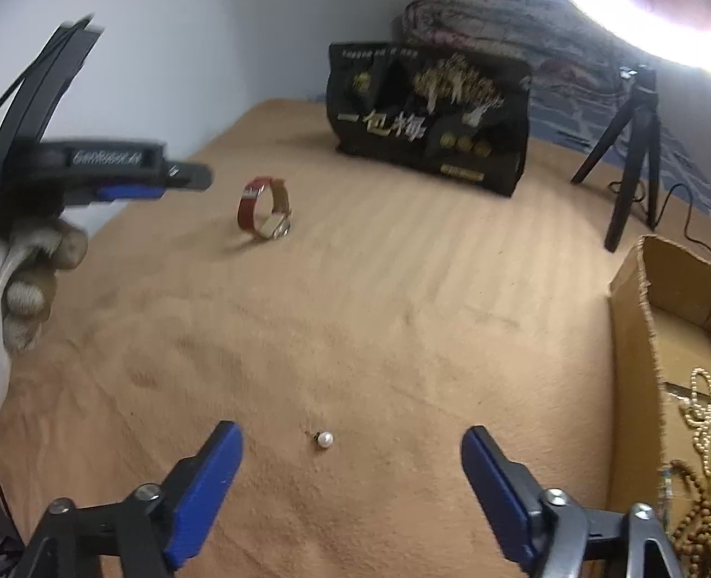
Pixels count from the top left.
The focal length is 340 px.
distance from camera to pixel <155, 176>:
14.0 cm
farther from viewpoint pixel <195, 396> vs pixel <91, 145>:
pixel <195, 396>
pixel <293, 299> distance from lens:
24.9 cm
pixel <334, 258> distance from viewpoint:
27.6 cm
